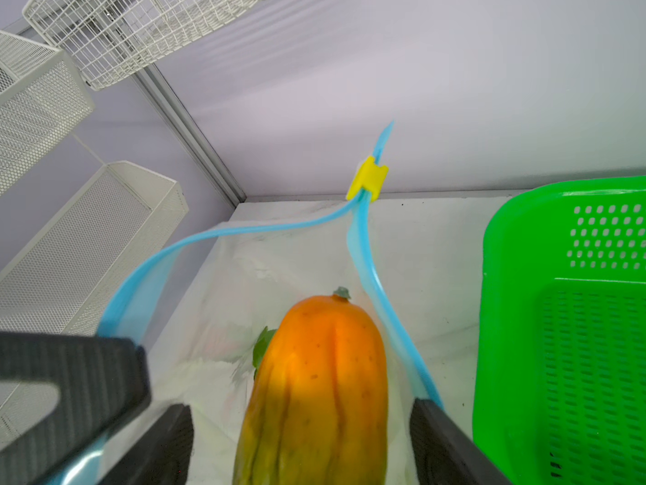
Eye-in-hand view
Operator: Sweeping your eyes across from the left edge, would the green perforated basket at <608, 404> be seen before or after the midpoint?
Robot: after
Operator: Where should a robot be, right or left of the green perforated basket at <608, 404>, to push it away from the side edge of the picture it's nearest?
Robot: right
